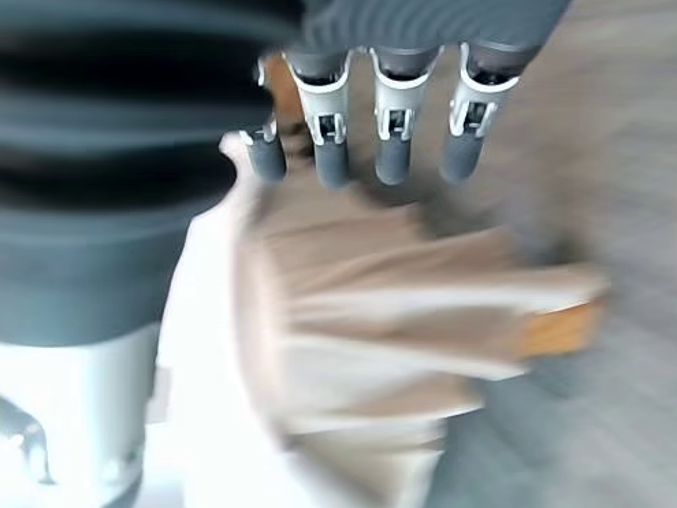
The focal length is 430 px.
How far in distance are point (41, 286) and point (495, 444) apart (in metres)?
1.056

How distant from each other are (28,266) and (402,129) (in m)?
0.120

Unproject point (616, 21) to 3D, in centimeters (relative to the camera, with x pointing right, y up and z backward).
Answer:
(46.4, 38.9, -73.3)

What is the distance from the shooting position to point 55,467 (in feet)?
0.333

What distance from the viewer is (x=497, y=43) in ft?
0.291

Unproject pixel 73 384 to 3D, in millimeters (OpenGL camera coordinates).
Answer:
(-55, -27, -89)

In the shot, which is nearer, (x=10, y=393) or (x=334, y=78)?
(x=10, y=393)

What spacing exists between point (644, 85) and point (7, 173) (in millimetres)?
860

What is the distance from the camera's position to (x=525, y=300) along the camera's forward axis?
657 millimetres

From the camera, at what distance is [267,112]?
2.93 inches

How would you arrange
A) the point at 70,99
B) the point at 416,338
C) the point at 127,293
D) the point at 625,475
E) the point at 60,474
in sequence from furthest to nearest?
the point at 625,475
the point at 416,338
the point at 60,474
the point at 127,293
the point at 70,99

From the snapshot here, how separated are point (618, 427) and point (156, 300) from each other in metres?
0.849

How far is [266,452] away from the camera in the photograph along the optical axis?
0.630 m

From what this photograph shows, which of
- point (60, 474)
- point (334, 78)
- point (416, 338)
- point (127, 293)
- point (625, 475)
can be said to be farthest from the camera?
point (625, 475)

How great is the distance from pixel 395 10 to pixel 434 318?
591 millimetres

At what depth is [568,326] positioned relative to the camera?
0.755 meters

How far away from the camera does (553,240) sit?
2.742 feet

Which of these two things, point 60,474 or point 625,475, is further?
point 625,475

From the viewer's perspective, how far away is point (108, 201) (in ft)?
0.216

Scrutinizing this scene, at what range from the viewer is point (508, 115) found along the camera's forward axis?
0.939 meters

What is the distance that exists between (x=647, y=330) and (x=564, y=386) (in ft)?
0.622

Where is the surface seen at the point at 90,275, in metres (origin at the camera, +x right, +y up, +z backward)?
(-0.043, -0.004, -0.075)
